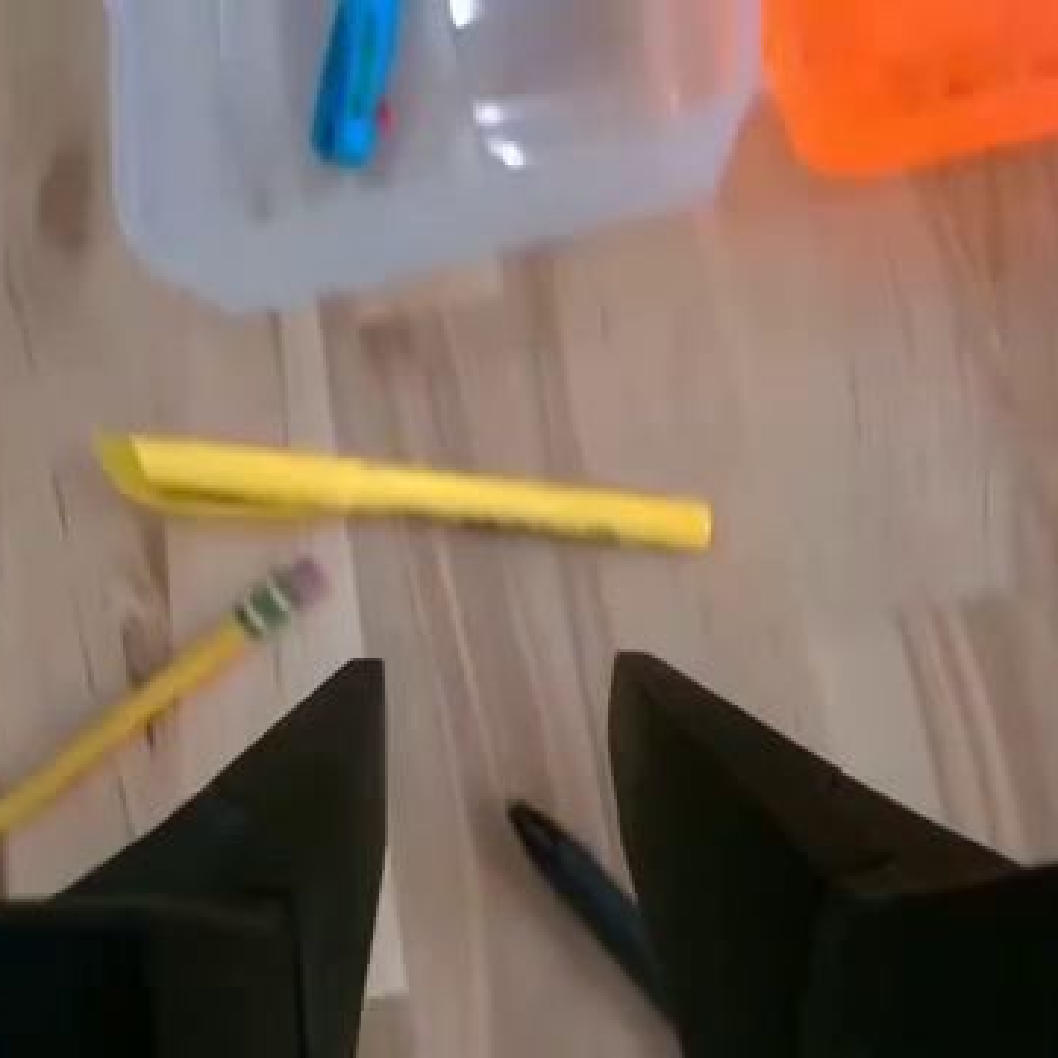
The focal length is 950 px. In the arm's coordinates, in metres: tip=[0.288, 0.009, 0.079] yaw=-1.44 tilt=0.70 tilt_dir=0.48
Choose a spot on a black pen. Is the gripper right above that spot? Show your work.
Black pen: at (577, 880)
Spot straight below the gripper: (576, 742)
Offset right in the picture ≈ 0.000 m
Offset up in the picture ≈ -0.026 m
Picture right, in the arm's axes = (cos(yaw), sin(yaw)) = (cos(-1.44), sin(-1.44)) = (0.130, -0.991)
Picture up, in the arm's axes = (-sin(yaw), cos(yaw)) = (0.991, 0.130)
Move = offset right × picture right + offset up × picture up = 0.000 × (0.130, -0.991) + (-0.026) × (0.991, 0.130) = (-0.026, -0.003) m
New position = tip + move = (0.288, 0.009) + (-0.026, -0.003) = (0.262, 0.006) m
Distance to move = √((-0.026)² + (-0.003)²) = 0.026 m
Lined up (within 0.02 m)? 0.026 ≥ 0.02, so no
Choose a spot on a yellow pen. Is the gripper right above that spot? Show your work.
Yellow pen: at (204, 480)
Spot straight below the gripper: (576, 742)
Offset right in the picture ≈ -0.078 m
Offset up in the picture ≈ 0.058 m
Picture right, in the arm's axes = (cos(yaw), sin(yaw)) = (cos(-1.44), sin(-1.44)) = (0.130, -0.991)
Picture up, in the arm's axes = (-sin(yaw), cos(yaw)) = (0.991, 0.130)
Move = offset right × picture right + offset up × picture up = -0.078 × (0.130, -0.991) + 0.058 × (0.991, 0.130) = (0.047, 0.085) m
New position = tip + move = (0.288, 0.009) + (0.047, 0.085) = (0.335, 0.094) m
Distance to move = √(0.047² + 0.085²) = 0.097 m
Lined up (within 0.02 m)? 0.097 ≥ 0.02, so no
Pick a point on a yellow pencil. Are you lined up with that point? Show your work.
Yellow pencil: at (289, 589)
Spot straight below the gripper: (576, 742)
Offset right in the picture ≈ -0.059 m
Offset up in the picture ≈ 0.033 m
Picture right, in the arm's axes = (cos(yaw), sin(yaw)) = (cos(-1.44), sin(-1.44)) = (0.130, -0.991)
Picture up, in the arm's axes = (-sin(yaw), cos(yaw)) = (0.991, 0.130)
Move = offset right × picture right + offset up × picture up = -0.059 × (0.130, -0.991) + 0.033 × (0.991, 0.130) = (0.025, 0.063) m
New position = tip + move = (0.288, 0.009) + (0.025, 0.063) = (0.313, 0.072) m
Distance to move = √(0.025² + 0.063²) = 0.068 m
Lined up (within 0.02 m)? 0.068 ≥ 0.02, so no
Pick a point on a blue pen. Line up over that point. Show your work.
Blue pen: at (348, 107)
Spot straight below the gripper: (576, 742)
Offset right in the picture ≈ -0.043 m
Offset up in the picture ≈ 0.143 m
Picture right, in the arm's axes = (cos(yaw), sin(yaw)) = (cos(-1.44), sin(-1.44)) = (0.130, -0.991)
Picture up, in the arm's axes = (-sin(yaw), cos(yaw)) = (0.991, 0.130)
Move = offset right × picture right + offset up × picture up = -0.043 × (0.130, -0.991) + 0.143 × (0.991, 0.130) = (0.136, 0.061) m
New position = tip + move = (0.288, 0.009) + (0.136, 0.061) = (0.424, 0.070) m
Distance to move = √(0.136² + 0.061²) = 0.149 m
Lined up before the move (within 0.02 m)? 0.149 ≥ 0.02, so no
